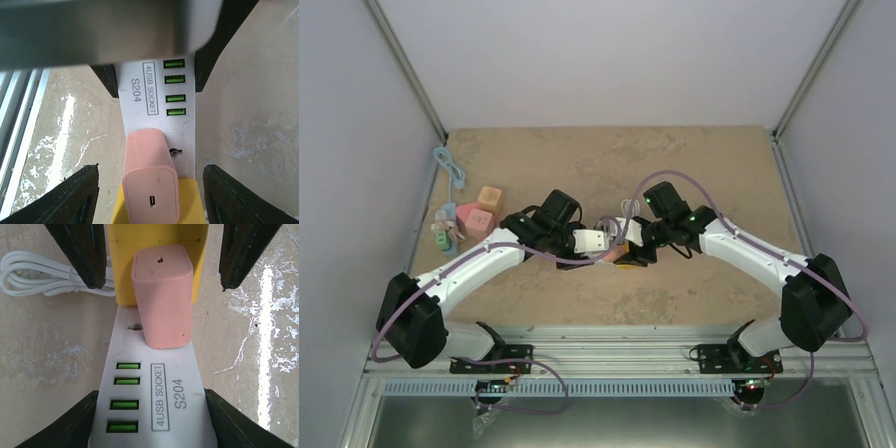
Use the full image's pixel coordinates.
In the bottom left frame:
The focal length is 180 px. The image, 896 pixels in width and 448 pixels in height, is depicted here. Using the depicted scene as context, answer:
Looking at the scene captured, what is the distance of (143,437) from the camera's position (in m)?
0.070

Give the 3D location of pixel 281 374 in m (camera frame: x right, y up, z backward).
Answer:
(0.142, -0.041, -0.195)

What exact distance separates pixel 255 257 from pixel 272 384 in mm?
181

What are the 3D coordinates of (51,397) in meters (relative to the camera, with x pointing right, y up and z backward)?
(-0.131, -0.082, -0.241)

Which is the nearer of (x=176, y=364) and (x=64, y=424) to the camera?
(x=64, y=424)

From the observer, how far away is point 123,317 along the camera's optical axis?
0.125m

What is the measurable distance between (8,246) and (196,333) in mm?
312

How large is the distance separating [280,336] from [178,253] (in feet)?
0.570

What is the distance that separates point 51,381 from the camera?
0.243m

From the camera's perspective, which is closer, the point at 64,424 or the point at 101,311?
the point at 64,424

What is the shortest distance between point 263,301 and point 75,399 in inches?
10.15

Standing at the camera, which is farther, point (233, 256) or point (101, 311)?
point (101, 311)

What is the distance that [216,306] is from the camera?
0.215 meters

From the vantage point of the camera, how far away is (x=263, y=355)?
20.1 cm

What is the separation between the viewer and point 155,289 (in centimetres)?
7.8

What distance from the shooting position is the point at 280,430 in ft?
0.624

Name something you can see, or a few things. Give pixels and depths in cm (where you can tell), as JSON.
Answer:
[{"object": "white power strip", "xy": [184, 377], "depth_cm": 8.9}, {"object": "pink plug", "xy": [163, 294], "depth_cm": 7.9}, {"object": "coiled white cable", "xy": [32, 274]}]

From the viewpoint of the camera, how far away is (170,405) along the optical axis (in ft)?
0.260
